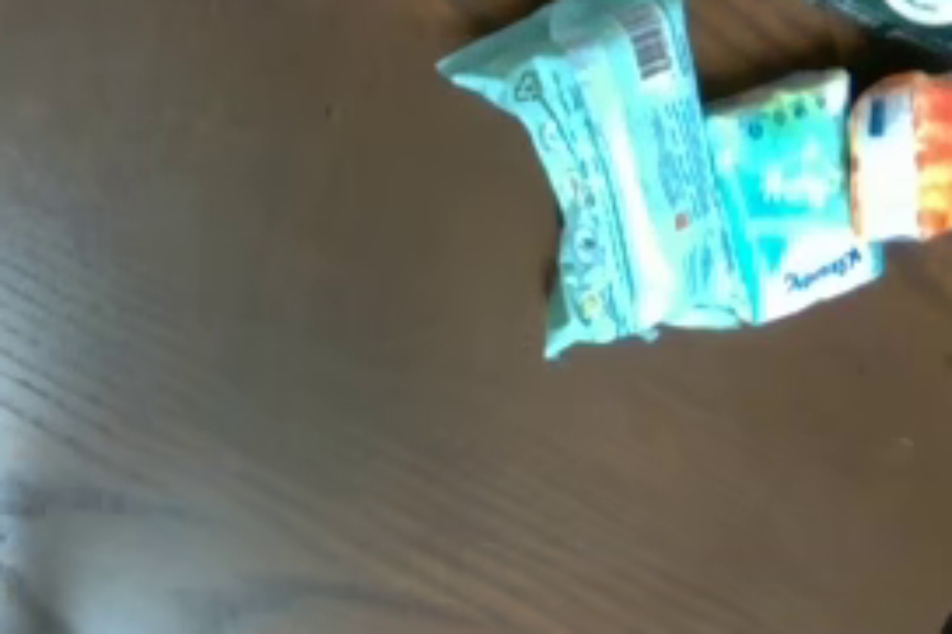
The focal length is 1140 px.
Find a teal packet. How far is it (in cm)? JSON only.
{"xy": [582, 68], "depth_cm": 34.5}
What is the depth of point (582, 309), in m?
0.362
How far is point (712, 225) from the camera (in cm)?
36.7
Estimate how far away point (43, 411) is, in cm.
37.0
